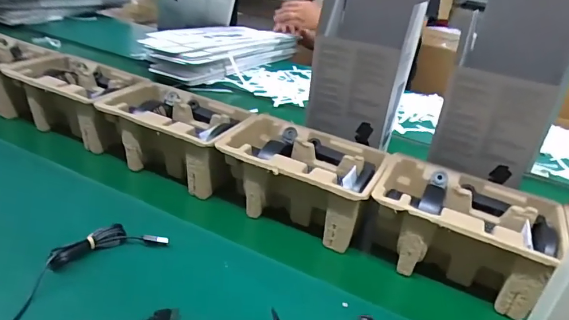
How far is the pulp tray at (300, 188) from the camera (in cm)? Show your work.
Edge pixels: (215, 144), (365, 203)
Physical size ~ 24.2 cm
Size in the image = sqrt((365 - 215)**2 + (203 - 144)**2) = 161 px
Focal length ~ 430 px
Distance from the camera = focal length * physical size / size in the image = 430 * 24.2 / 161 = 64.6 cm
